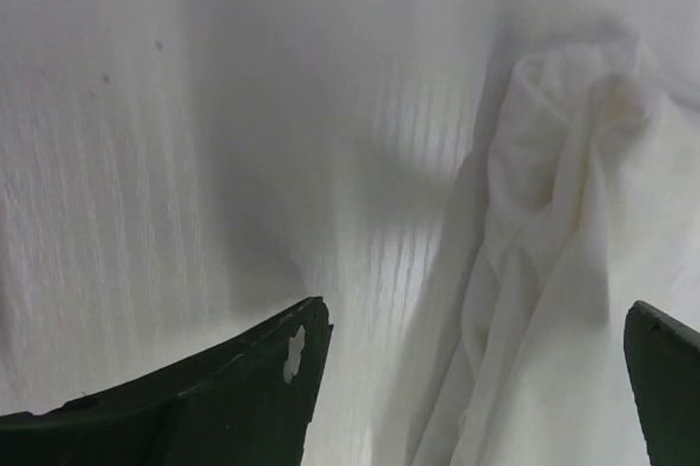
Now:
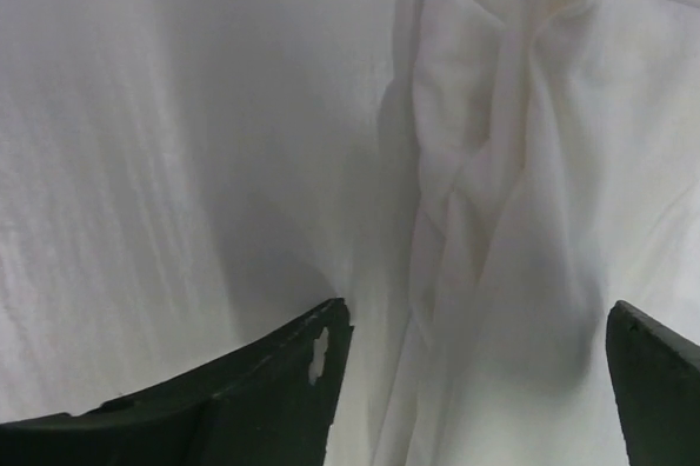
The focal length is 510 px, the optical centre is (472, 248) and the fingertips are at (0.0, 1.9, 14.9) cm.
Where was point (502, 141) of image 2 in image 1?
[561, 208]
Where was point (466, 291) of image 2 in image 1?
[516, 328]
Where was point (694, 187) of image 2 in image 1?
[699, 255]
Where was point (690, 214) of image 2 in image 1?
[693, 277]
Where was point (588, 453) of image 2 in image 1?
out of view
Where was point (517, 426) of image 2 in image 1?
[547, 445]
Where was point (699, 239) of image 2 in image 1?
out of view
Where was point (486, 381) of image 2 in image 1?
[526, 405]
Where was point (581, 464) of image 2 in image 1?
out of view
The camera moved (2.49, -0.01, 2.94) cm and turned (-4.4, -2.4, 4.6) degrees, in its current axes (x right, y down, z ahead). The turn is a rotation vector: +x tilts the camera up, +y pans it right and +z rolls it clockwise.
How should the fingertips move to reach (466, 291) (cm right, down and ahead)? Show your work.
Same point in image 1: (516, 328)
Lens distortion: small
With the camera's turn undone = (516, 328) rotated by (4.4, 2.4, -4.6) degrees = (542, 284)
Shift in x = 542 - 466 = 76 px
Pixels from centre = 542 - 472 = 70 px
Depth = (focal length * move right - pixels from centre * move ahead) / shift = (510 * 2.49 - 70 * 2.94) / 76 = (1269.9 - 205.8) / 76 = 1064.1 / 76 = 14.0 cm
Right of the camera = (x - centre x) * depth / focal length = (466 - 472) * 14.0 / 510 = -0.2 cm
Down from the camera = (y - centre y) * depth / focal length = (291 - 248) * 14.0 / 510 = 1.2 cm
From the fingertips = (right, down, depth) - fingertips = (-0.2, 1.2, 14.0) - (0.0, 1.9, 14.9) = (-0.2, -0.7, -0.9) cm
Between the fingers? maybe
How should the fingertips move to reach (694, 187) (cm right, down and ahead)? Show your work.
Same point in image 1: (699, 255)
Lens distortion: small
With the camera's turn undone = (699, 255) rotated by (4.4, 2.4, -4.6) degrees = (724, 196)
Shift in x = 724 - 694 = 30 px
Pixels from centre = 724 - 472 = 252 px
Depth = (focal length * move right - pixels from centre * move ahead) / shift = (510 * 2.49 - 252 * 2.94) / 30 = (1269.9 - 740.88) / 30 = 529.02 / 30 = 17.6 cm
Right of the camera = (x - centre x) * depth / focal length = (694 - 472) * 17.6 / 510 = 7.7 cm
Down from the camera = (y - centre y) * depth / focal length = (187 - 248) * 17.6 / 510 = -2.1 cm
From the fingertips = (right, down, depth) - fingertips = (7.7, -2.1, 17.6) - (0.0, 1.9, 14.9) = (7.7, -4.0, 2.7) cm
Between the fingers? no
